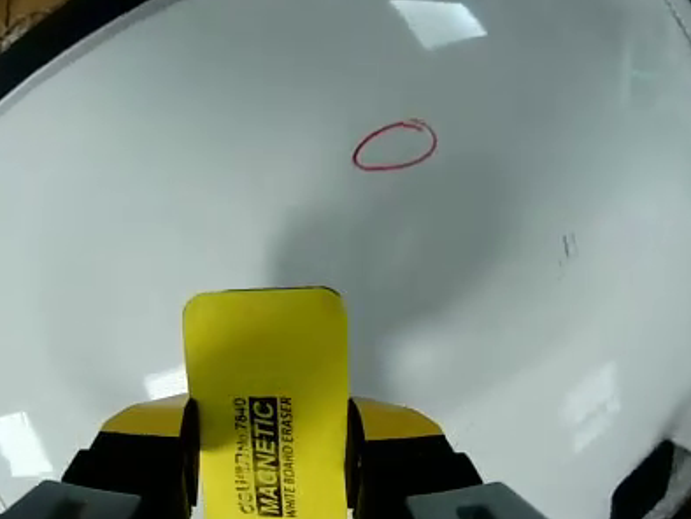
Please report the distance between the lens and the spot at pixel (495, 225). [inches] 7.0 in.
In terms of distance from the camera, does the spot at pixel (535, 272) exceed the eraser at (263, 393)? Yes.
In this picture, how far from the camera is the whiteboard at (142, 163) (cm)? 16.6 cm.
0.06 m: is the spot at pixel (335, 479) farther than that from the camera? Yes.
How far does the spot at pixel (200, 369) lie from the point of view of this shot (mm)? 94 mm.
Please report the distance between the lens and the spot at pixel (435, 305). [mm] 175 mm.
